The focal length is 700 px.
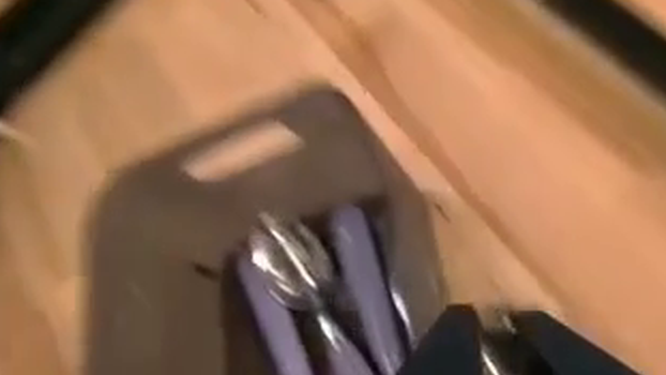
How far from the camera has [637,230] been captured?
277 mm

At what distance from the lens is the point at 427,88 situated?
36.3 centimetres

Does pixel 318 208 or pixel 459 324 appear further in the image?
pixel 318 208

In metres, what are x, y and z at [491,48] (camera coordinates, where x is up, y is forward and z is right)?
(0.072, 0.351, 0.082)

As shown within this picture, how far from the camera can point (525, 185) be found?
0.31m

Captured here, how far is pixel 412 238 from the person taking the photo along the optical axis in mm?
329

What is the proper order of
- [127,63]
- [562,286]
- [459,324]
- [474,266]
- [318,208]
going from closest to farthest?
1. [459,324]
2. [562,286]
3. [474,266]
4. [318,208]
5. [127,63]

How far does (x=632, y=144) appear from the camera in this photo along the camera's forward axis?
291 millimetres

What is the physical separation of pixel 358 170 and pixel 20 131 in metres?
0.32

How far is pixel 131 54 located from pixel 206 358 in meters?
0.24

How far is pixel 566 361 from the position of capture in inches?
3.15

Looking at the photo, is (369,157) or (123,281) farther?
(123,281)

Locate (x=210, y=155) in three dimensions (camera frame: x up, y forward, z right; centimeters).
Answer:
(1.4, 33.4, -5.4)

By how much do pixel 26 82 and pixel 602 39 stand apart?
1.371 feet

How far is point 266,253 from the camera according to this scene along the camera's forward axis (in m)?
0.35

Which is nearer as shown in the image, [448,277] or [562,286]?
[562,286]

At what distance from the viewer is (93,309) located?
320 mm

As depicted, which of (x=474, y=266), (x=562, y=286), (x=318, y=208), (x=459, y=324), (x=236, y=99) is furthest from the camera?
(x=236, y=99)

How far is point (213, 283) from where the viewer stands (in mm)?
373

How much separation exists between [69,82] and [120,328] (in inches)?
10.16

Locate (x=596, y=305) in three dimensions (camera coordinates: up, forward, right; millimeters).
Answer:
(-49, 273, 109)

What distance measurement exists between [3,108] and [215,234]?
10.32 inches

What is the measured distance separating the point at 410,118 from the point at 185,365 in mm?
167
